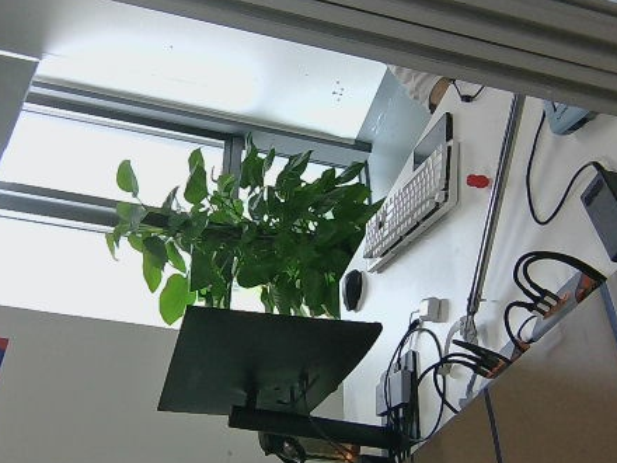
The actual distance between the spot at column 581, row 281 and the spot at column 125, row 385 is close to 2.21 metres.
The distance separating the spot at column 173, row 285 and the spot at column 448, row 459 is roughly 2.40 metres.
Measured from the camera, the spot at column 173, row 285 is 3.13 metres away.
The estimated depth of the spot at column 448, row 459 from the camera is 0.88 metres.
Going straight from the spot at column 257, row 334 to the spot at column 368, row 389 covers 0.50 metres.
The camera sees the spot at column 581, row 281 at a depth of 0.75 metres.
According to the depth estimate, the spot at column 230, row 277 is 3.16 metres from the camera.
